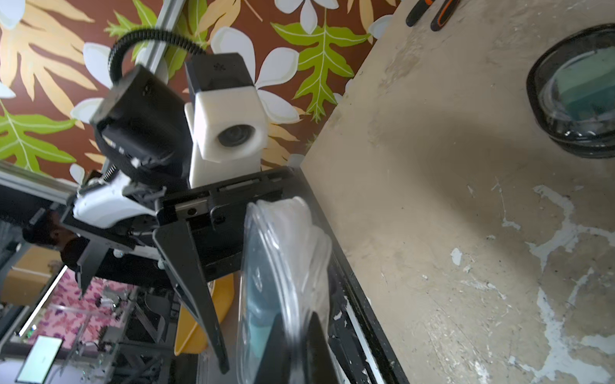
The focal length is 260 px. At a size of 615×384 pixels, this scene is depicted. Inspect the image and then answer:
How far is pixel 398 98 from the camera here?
1.545ft

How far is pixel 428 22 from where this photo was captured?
1.558 feet

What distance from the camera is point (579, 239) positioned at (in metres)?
0.228

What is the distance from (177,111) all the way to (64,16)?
0.509m

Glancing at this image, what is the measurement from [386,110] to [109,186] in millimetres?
450

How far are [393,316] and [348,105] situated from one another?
427 mm

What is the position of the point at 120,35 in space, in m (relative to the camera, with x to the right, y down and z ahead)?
(-0.384, -0.300, 0.495)

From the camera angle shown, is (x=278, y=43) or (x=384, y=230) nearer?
(x=384, y=230)

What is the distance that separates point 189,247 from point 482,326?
0.274m

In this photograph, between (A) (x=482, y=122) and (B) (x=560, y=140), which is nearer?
(B) (x=560, y=140)

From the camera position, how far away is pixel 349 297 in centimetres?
40.8

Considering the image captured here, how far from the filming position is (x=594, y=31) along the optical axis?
23.4 centimetres

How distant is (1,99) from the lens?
487 millimetres

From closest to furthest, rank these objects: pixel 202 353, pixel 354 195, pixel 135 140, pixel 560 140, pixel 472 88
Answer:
pixel 135 140
pixel 560 140
pixel 472 88
pixel 354 195
pixel 202 353

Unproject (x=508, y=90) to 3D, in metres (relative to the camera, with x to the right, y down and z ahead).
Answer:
(0.235, -0.112, 0.317)

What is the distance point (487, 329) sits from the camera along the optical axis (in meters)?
0.258

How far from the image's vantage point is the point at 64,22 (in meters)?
0.461

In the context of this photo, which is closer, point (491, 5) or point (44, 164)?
point (491, 5)

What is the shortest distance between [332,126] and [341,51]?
18.4 centimetres

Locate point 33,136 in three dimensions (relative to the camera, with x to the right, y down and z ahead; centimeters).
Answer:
(-60.8, -11.6, 53.3)

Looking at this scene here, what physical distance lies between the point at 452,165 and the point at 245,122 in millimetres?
305

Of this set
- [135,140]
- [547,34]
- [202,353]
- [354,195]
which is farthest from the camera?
[202,353]

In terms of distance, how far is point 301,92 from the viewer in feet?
2.180
